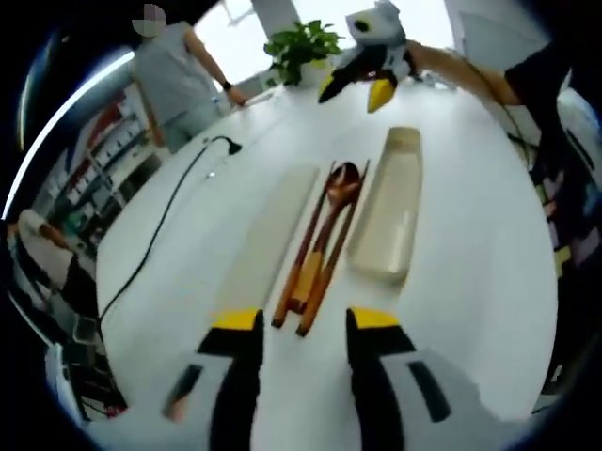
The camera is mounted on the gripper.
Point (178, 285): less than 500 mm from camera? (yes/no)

Yes

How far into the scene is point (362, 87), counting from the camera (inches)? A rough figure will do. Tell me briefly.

From the viewpoint of this photo, point (362, 87) is 22 in away.

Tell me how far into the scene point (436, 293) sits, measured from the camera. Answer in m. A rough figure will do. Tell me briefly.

Point (436, 293) lies at roughly 0.12 m from the camera.

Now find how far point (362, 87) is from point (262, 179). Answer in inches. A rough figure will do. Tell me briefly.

The distance separating point (262, 179) and point (362, 87) is roughly 22 in.

